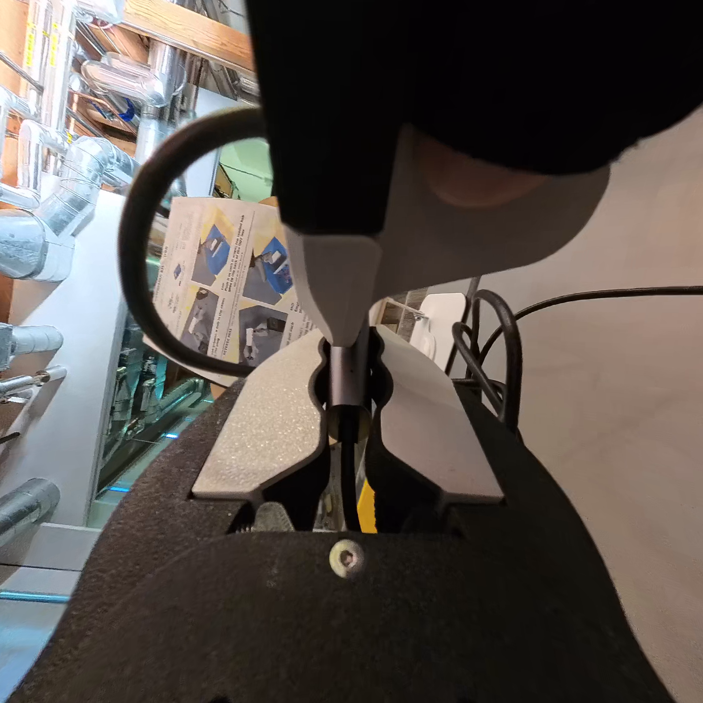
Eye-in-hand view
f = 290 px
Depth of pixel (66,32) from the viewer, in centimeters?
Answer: 191.8 cm
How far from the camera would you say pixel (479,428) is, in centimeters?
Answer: 7.9 cm
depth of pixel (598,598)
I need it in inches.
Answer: 1.9 in
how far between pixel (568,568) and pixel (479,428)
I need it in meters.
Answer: 0.032 m
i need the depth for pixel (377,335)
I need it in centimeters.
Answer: 11.8 cm
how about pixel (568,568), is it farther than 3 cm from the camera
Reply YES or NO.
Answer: YES
